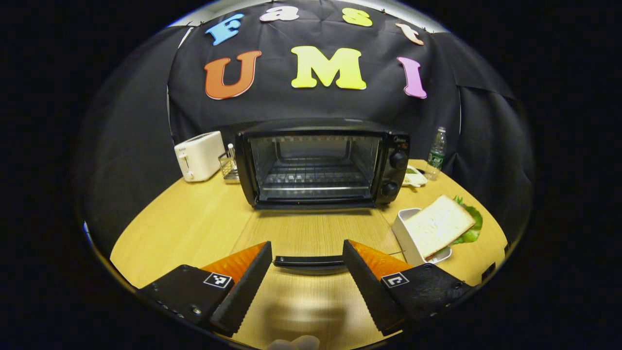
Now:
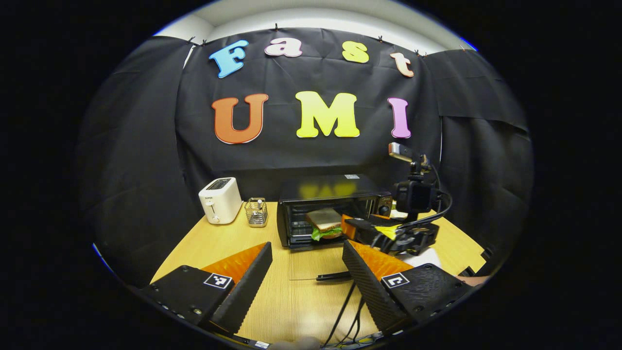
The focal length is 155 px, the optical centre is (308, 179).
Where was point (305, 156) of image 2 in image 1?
[301, 108]
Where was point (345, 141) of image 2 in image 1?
[349, 93]
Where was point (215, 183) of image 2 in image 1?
[197, 137]
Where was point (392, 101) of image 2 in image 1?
[402, 60]
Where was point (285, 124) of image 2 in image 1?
[279, 76]
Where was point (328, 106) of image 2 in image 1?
[328, 58]
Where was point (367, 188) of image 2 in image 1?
[371, 127]
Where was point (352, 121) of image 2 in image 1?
[357, 74]
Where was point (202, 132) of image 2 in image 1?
[193, 92]
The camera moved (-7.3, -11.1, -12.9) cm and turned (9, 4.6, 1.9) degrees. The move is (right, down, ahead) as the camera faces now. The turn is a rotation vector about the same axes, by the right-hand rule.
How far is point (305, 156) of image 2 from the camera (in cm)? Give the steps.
Match in image 1: (301, 108)
Lens distortion: too large to triangulate
Depth ≈ 76.6 cm
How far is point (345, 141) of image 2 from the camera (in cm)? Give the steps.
Match in image 1: (349, 93)
Lens distortion: too large to triangulate
Depth ≈ 76.9 cm
